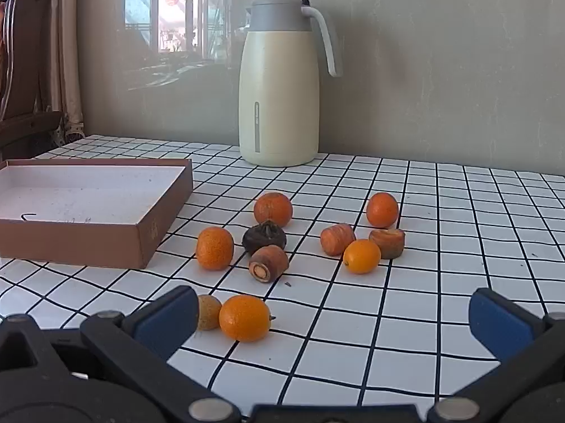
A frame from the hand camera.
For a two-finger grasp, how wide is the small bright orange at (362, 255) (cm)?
The small bright orange at (362, 255): about 3.3 cm.
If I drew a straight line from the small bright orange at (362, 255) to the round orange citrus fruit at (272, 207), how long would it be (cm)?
About 12.7 cm apart.
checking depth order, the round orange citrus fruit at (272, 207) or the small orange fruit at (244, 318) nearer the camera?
The small orange fruit.
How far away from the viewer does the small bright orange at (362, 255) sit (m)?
Close to 0.371 m.
